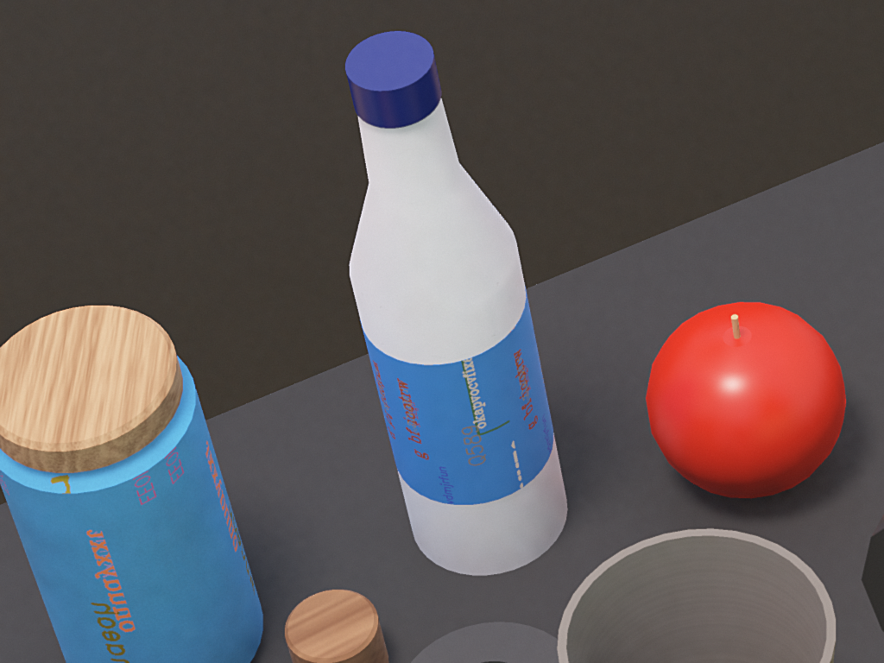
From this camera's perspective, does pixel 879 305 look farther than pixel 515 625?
Yes

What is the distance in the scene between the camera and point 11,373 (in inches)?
46.89

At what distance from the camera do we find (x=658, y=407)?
1271mm

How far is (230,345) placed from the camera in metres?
1.857

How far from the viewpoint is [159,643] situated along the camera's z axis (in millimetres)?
1233

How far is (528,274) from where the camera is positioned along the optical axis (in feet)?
6.269

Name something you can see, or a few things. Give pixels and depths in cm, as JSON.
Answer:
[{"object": "cylinder", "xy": [335, 629], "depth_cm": 124.9}, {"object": "jar", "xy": [122, 494], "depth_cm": 117.8}]

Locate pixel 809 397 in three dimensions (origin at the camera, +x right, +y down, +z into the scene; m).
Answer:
(0.134, 0.024, 1.255)

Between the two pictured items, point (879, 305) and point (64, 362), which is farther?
point (879, 305)

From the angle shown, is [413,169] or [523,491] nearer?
[413,169]

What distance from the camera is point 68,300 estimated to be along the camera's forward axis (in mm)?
1791

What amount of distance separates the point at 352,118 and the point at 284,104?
0.043 m

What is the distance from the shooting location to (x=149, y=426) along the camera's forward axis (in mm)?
1171

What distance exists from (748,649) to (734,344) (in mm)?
128

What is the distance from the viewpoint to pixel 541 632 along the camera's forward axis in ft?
4.076

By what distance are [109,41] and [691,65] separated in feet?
1.119

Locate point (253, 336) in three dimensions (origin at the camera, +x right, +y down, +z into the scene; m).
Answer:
(-0.102, 0.003, 1.859)

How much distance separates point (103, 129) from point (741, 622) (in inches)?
25.43
